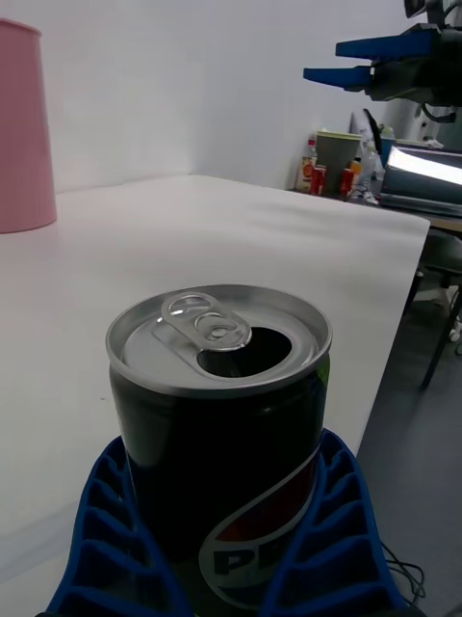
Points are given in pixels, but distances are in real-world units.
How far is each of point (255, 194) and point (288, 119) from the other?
0.73m

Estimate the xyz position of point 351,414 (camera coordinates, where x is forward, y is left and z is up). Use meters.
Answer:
(0.238, -0.077, -0.065)

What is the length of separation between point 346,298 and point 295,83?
1.26 m

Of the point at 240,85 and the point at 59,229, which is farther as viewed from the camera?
the point at 240,85

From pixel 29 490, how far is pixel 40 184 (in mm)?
434

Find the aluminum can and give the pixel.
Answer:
(220, 415)

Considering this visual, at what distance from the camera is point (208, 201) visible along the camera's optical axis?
73.5 centimetres

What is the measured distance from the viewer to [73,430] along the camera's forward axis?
203 mm

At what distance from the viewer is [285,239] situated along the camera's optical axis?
55.6 centimetres

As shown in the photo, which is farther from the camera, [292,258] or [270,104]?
[270,104]

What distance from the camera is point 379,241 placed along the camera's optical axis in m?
0.59

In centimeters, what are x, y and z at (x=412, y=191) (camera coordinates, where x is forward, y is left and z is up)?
(166.1, -80.8, 52.6)

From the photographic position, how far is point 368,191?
1.67 metres

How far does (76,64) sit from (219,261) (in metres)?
0.48

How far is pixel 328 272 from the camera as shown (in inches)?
17.87

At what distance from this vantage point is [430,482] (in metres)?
1.20

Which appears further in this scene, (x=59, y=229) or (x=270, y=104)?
(x=270, y=104)

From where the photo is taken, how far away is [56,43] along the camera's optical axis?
0.60 meters
